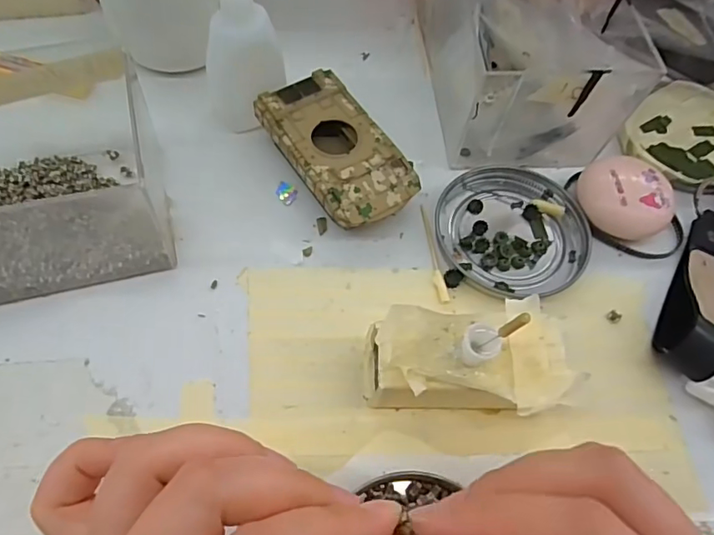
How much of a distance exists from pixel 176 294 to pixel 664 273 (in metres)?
0.252

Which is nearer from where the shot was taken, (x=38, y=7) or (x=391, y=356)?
(x=391, y=356)

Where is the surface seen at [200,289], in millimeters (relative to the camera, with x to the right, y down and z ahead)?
(-78, 11, 260)

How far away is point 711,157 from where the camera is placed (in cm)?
33.0

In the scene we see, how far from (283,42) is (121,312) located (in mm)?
202

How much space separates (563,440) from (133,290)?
214mm

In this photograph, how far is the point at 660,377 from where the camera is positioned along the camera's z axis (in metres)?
0.258

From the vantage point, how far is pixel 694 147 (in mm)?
330

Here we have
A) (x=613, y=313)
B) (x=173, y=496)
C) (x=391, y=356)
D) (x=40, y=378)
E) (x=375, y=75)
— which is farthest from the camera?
(x=375, y=75)

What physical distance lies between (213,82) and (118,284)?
11.9 cm

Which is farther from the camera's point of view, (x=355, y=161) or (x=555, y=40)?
(x=555, y=40)

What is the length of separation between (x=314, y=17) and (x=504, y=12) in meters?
0.127

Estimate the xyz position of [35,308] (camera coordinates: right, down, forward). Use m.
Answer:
(-0.155, 0.020, 0.249)

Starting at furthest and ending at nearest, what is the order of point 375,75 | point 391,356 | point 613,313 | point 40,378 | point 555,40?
point 375,75 → point 555,40 → point 613,313 → point 40,378 → point 391,356

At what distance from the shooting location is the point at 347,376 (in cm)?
24.7

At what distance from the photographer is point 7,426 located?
0.731 ft

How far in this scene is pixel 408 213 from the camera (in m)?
0.291

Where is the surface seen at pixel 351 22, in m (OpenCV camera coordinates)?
(-0.004, -0.168, 0.362)

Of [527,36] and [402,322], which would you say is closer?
[402,322]

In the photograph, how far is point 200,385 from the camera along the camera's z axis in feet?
0.782

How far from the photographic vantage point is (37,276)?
0.243 meters

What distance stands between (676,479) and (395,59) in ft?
0.915

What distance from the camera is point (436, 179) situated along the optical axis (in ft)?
0.996
